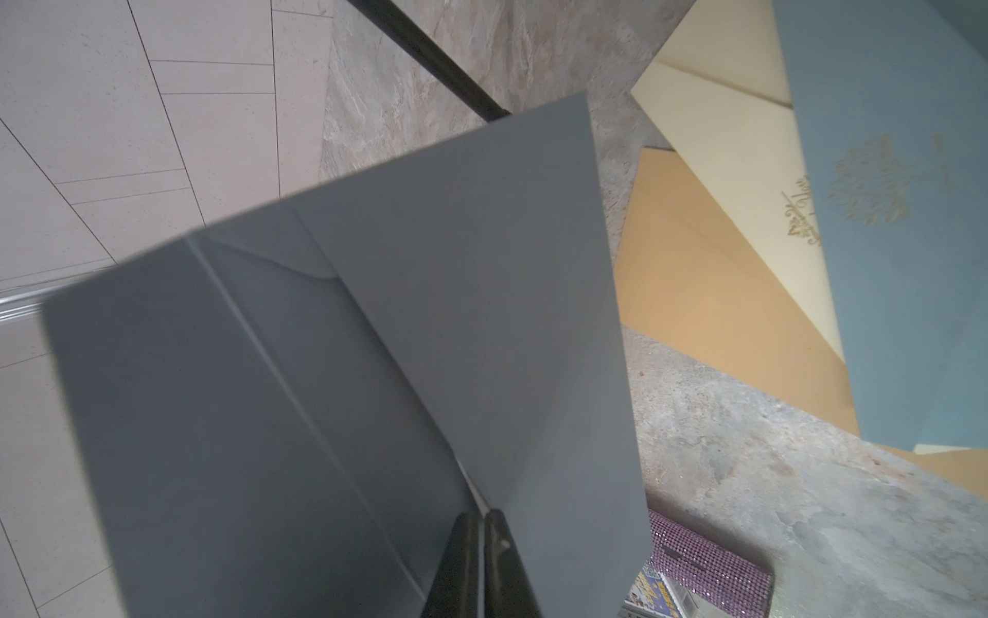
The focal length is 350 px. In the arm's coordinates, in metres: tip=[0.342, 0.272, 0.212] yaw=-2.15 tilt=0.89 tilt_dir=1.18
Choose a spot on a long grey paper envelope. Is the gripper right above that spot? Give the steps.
Long grey paper envelope: at (386, 320)
Where the gripper would land: (745, 291)
Gap right in the picture ≈ -0.030 m
Gap up in the picture ≈ 0.048 m (measured parallel to the ground, though from here the point appears below the landing spot)
Picture right, in the arm's axes = (cos(yaw), sin(yaw)) = (cos(-2.15), sin(-2.15)) = (-0.547, -0.837)
Picture up, in the arm's axes = (-sin(yaw), cos(yaw)) = (0.837, -0.547)
Move = gap right * picture right + gap up * picture up = -0.030 * (-0.547, -0.837) + 0.048 * (0.837, -0.547) = (0.057, -0.001) m
Target = tip + move = (0.342, 0.272) + (0.057, -0.001) = (0.399, 0.271) m
Distance to move = sqrt(0.057^2 + (-0.001)^2) = 0.057 m
Lined up (within 0.02 m)? 0.057 >= 0.02, so no
